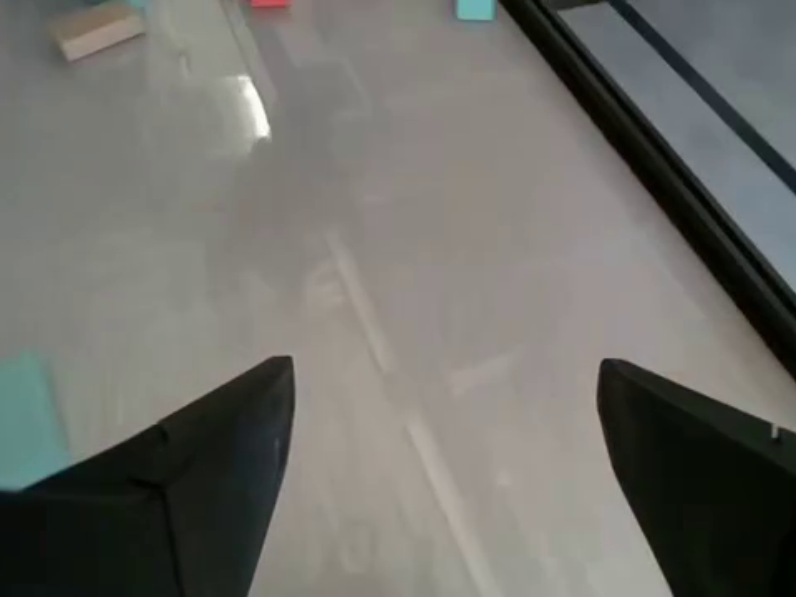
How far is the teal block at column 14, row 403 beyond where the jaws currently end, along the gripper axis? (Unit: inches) About 4.9 in.
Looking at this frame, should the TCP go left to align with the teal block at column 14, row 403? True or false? True
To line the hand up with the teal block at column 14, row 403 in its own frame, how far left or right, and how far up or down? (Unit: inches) 7.5 in left; 3.2 in down.
